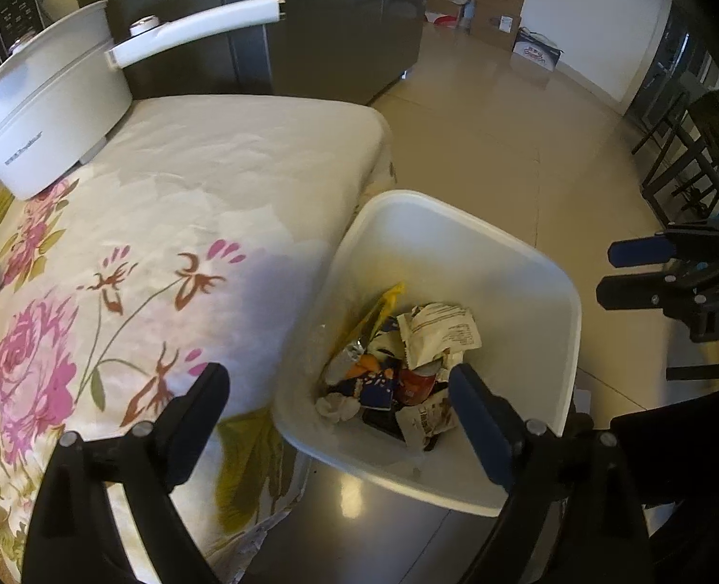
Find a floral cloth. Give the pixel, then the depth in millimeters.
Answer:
(183, 188), 177 millimeters

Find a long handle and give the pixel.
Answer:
(199, 32)

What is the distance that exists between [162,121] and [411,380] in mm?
421

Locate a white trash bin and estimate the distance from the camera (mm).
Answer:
[537,279], 250 mm

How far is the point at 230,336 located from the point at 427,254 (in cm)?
22.2

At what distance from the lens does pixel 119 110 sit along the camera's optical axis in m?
0.21

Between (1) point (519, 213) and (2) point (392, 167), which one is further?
(1) point (519, 213)

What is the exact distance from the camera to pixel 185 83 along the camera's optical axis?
362 mm

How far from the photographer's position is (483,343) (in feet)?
1.23

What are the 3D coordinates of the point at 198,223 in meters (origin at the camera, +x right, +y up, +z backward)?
(-0.102, 0.044, -0.164)

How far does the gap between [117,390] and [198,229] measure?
11.1cm

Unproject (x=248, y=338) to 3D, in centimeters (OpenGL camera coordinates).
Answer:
(-5.4, -2.3, -13.5)

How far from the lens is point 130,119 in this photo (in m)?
0.23

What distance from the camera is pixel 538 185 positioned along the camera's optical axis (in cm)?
67.0

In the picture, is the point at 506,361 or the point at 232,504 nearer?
the point at 232,504

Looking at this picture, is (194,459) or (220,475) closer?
(194,459)

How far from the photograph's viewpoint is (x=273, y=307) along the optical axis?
14.3 cm

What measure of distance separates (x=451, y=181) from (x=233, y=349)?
634 millimetres

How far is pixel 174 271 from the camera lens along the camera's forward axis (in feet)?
0.49

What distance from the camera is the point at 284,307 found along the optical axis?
14.4cm
